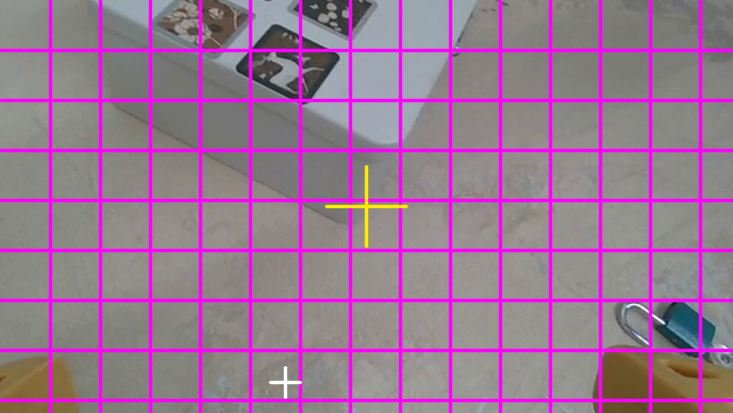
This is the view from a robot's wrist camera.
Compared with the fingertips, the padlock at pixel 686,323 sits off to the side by 20.9 centimeters to the right.
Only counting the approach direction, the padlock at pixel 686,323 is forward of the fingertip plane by 17.6 centimeters.
